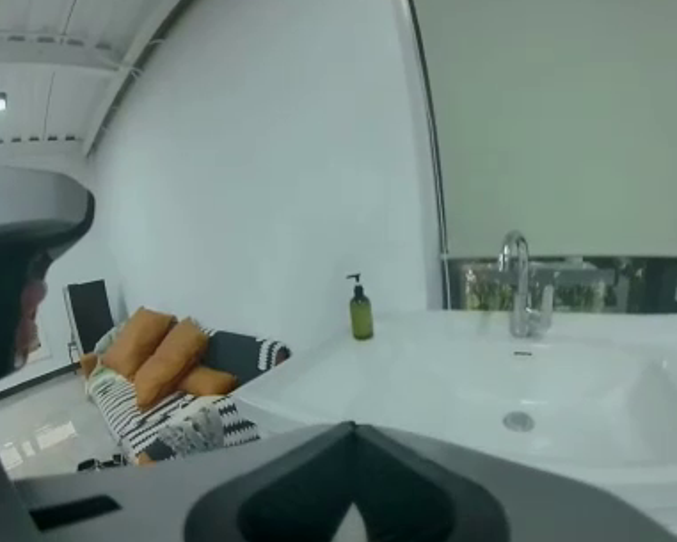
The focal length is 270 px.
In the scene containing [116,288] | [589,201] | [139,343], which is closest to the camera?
[589,201]

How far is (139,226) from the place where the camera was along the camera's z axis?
1.889 meters

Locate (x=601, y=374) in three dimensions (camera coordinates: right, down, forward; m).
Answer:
(0.519, 0.198, 0.363)

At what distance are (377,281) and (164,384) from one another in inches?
46.19

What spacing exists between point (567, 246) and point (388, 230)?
0.552 meters

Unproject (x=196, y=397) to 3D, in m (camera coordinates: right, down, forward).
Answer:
(-0.704, 0.602, 1.151)

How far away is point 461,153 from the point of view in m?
0.774

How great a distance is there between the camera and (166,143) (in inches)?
58.06

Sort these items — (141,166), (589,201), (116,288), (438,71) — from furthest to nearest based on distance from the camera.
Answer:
(116,288), (141,166), (438,71), (589,201)

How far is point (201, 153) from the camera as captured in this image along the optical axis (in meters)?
1.256

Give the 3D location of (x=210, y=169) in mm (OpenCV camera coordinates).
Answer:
(-627, -498, 1224)

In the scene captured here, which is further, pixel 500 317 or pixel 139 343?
pixel 139 343

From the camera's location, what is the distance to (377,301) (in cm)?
83.4

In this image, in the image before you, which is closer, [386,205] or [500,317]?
[500,317]

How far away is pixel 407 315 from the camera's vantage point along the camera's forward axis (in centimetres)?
77.0

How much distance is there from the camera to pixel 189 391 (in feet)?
3.855

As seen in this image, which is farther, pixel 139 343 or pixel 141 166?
pixel 141 166

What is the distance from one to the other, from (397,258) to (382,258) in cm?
4.6

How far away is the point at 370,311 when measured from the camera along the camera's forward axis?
0.721 m

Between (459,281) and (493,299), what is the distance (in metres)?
0.129

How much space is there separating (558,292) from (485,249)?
27.4 centimetres

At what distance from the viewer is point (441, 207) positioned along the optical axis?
2.736 ft

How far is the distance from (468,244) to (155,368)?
1.553 meters
